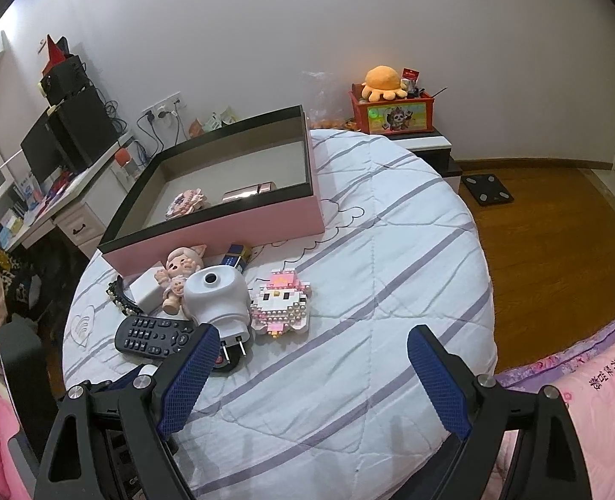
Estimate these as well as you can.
The actual distance between the point at 201,120 and the point at 377,270 is close to 125.5 cm.
The point at 499,188 lies at a distance from the point at 480,356 of about 147.9 cm.
The z-distance from the camera to the point at 480,356 is 15.0 cm.
The distance from the point at 186,359 to the point at 279,431 is 10.5 cm.
Seen from the camera, the point at 377,270 lies at a depth of 21.3 cm.
The distance between the lens and the point at 201,120 is 111.0 cm.
Seen from the camera, of the point at 521,364 and the point at 499,188 the further one is the point at 499,188.
